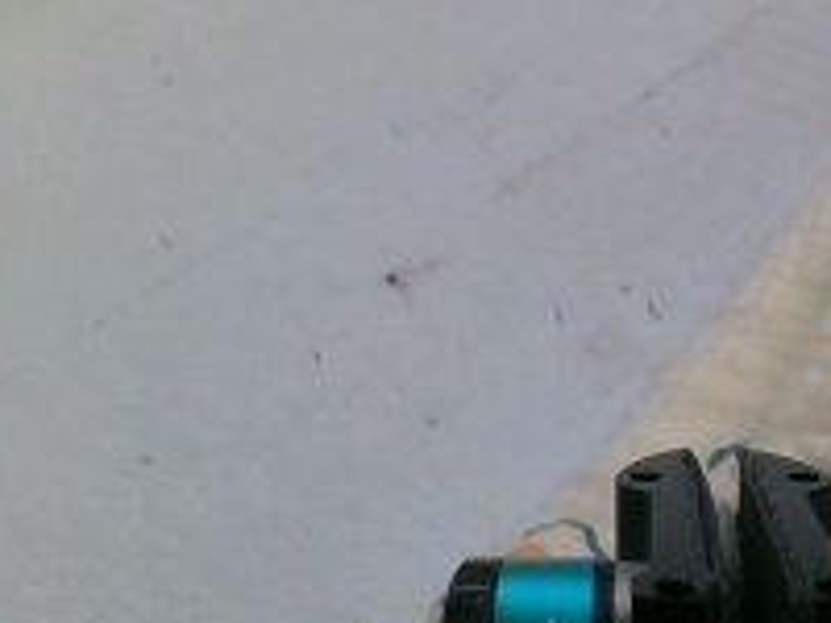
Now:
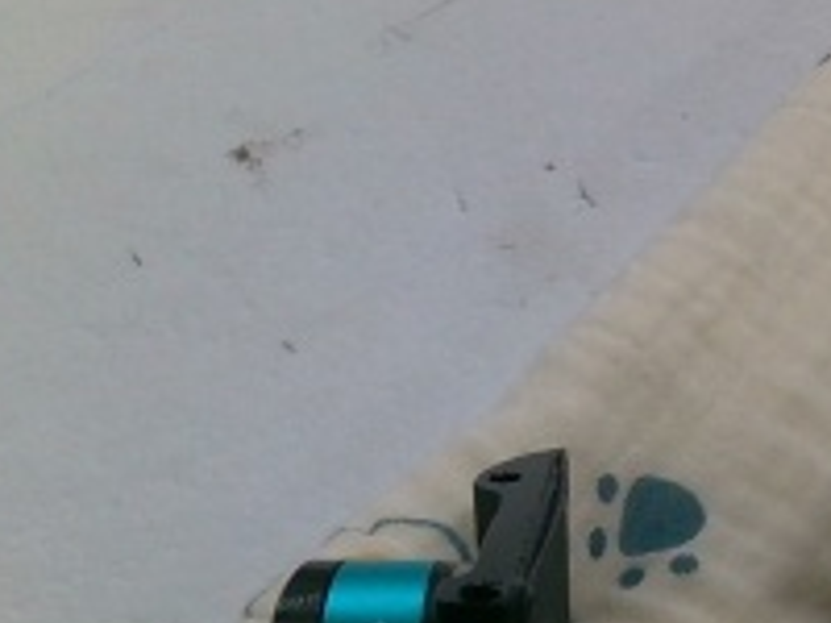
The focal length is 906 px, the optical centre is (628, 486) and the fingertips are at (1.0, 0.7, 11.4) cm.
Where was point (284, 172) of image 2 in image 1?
[424, 293]
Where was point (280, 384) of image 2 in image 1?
[425, 450]
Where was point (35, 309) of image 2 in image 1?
[245, 393]
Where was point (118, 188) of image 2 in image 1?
[301, 304]
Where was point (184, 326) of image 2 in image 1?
[354, 406]
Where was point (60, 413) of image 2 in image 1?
[266, 468]
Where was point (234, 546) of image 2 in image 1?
[395, 565]
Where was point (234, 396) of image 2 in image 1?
[392, 458]
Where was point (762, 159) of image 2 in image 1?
[773, 270]
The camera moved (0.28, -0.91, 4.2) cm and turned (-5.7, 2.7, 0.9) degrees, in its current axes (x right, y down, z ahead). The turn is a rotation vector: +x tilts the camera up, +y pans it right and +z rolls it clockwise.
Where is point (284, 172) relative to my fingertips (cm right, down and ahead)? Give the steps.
Match in image 1: (424, 293)
Lens distortion: small
Corrected for the turn = (424, 293) rotated by (5.7, -2.7, -0.9) degrees = (369, 197)
Shift in x = 369 - 284 = 85 px
Pixels from centre = 369 - 628 = -259 px
Depth = (focal length × move right - pixels from centre × move ahead) / shift = (906 × 0.28 - (-259) × 4.2) / 85 = (253.68 - (-1087.8)) / 85 = 1341.48 / 85 = 15.8 cm
Right of the camera = (x - centre x) × depth / focal length = (284 - 628) × 15.8 / 906 = -6.0 cm
Down from the camera = (y - centre y) × depth / focal length = (172 - 486) × 15.8 / 906 = -5.5 cm
Offset = (right, down, depth) - fingertips = (-6.0, -5.5, 15.8) - (1.0, 0.7, 11.4) = (-7.0, -6.2, 4.4) cm
Would the fingertips close on that exact spot? no
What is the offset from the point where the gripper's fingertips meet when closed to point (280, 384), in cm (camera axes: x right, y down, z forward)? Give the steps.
Match in image 1: (425, 450)
Lens distortion: small
Corrected for the turn = (425, 450) rotated by (5.7, -2.7, -0.9) degrees = (376, 362)
Shift in x = 376 - 280 = 96 px
Pixels from centre = 376 - 628 = -252 px
Depth = (focal length × move right - pixels from centre × move ahead) / shift = (906 × 0.28 - (-252) × 4.2) / 96 = (253.68 - (-1058.4)) / 96 = 1312.08 / 96 = 13.7 cm
Right of the camera = (x - centre x) × depth / focal length = (280 - 628) × 13.7 / 906 = -5.3 cm
Down from the camera = (y - centre y) × depth / focal length = (384 - 486) × 13.7 / 906 = -1.5 cm
Offset = (right, down, depth) - fingertips = (-5.3, -1.5, 13.7) - (1.0, 0.7, 11.4) = (-6.3, -2.2, 2.3) cm
Would the fingertips close on that exact spot? no
